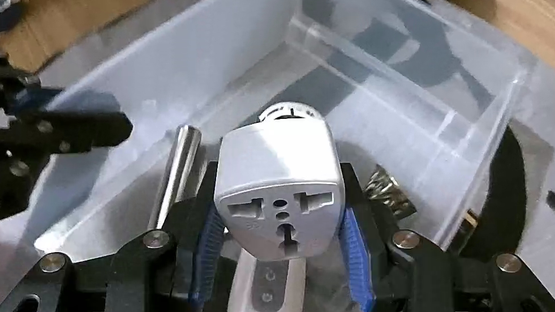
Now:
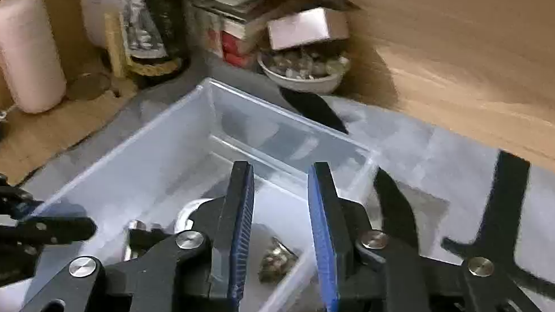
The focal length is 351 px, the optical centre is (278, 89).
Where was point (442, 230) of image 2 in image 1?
[548, 182]
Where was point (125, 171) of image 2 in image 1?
[177, 55]
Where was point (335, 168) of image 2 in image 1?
[456, 82]
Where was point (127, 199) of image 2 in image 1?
[173, 94]
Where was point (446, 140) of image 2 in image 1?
[548, 76]
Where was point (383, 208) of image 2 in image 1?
hidden
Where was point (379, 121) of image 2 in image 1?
[483, 36]
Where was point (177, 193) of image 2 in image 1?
[241, 91]
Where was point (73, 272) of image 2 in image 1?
on the gripper
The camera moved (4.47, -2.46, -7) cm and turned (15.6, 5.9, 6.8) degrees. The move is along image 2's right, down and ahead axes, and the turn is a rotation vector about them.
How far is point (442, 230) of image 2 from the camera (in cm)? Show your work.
Same point in image 1: (548, 182)
Lens distortion: too large to triangulate
Estimated depth ≈ 26.0 cm
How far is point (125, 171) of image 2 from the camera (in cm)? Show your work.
Same point in image 1: (177, 55)
Lens distortion: too large to triangulate
Estimated depth ≈ 24.5 cm
